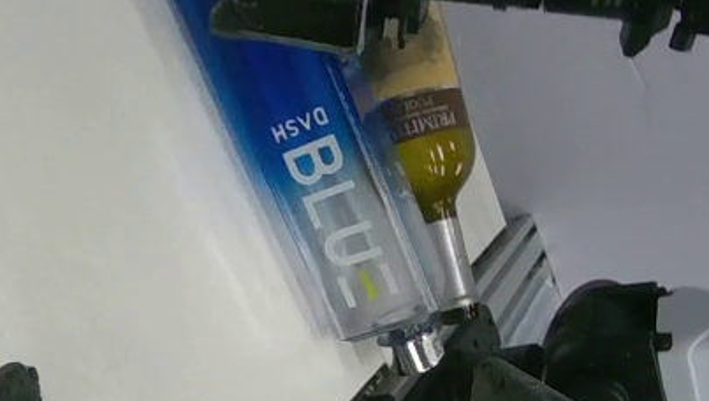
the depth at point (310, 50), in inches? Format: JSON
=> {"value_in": 15.6}
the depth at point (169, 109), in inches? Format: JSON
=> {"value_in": 14.9}
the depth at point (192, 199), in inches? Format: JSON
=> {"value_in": 14.7}
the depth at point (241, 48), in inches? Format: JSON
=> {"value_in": 16.0}
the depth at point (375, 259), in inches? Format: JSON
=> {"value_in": 16.3}
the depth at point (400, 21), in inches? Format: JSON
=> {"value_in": 14.2}
